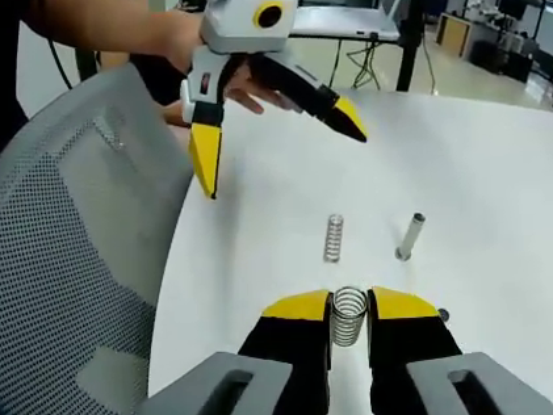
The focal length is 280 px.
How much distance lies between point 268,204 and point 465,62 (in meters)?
4.801

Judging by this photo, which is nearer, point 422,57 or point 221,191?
point 221,191

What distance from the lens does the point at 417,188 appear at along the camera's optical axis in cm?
32.4

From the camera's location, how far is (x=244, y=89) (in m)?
0.294

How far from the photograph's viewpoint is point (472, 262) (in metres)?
0.236

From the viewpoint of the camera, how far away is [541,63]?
2797 millimetres

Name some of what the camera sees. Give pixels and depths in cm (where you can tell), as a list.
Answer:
- loose spring [334,238]: 27.3 cm
- mesh chair [53,281]
- held spring [350,315]: 11.1 cm

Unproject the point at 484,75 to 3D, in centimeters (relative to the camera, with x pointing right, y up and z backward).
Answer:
(300.4, 192.2, -290.6)

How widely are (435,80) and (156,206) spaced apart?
10.722ft

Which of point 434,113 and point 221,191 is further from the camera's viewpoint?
point 434,113

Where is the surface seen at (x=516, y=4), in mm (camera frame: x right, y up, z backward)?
(3664, 3206, -2225)

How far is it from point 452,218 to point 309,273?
0.185m

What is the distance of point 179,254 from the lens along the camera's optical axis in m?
0.273

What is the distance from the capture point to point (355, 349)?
0.197 meters

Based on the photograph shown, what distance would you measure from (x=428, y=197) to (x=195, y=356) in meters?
0.313

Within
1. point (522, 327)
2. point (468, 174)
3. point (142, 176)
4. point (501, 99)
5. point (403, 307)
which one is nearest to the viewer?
point (403, 307)

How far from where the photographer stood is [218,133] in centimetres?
18.9

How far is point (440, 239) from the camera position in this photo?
26.3cm
